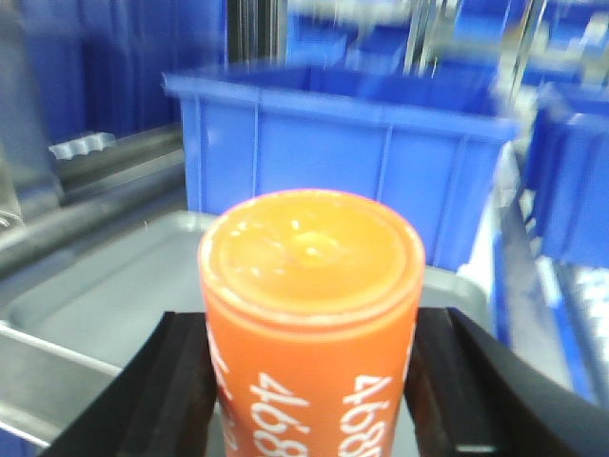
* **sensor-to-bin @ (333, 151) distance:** 0.47 meters.
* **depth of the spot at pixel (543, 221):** 0.58 meters.
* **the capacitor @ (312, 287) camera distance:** 0.08 meters.
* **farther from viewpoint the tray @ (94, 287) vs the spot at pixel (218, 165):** The spot at pixel (218, 165).
